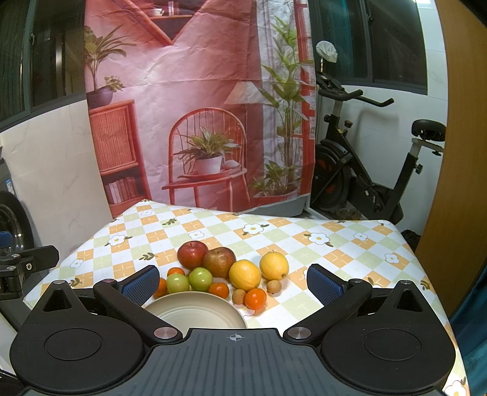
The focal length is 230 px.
How far is the cream plate at (x=185, y=309) from the apple at (x=191, y=252), in cm? No need to be exact. Tell me briefly. 12 centimetres or so.
I'm curious how wide the yellow-green fruit at (x=274, y=266) is. I need it in cm. No need to be exact. Tell me briefly. My estimate is 6 centimetres.
How wide is the apple at (x=191, y=252) where the fingers would close on it, in cm? No need to be exact. Tell me briefly. Looks like 5 centimetres.
Find the depth of the cream plate at (x=185, y=309). I need it in cm. No need to be exact. Tell me briefly. 38 centimetres or so.
Distance from camera: which is greater, the yellow-green fruit at (x=274, y=266) or the exercise bike at (x=342, y=180)? Tell me briefly. The exercise bike is further away.
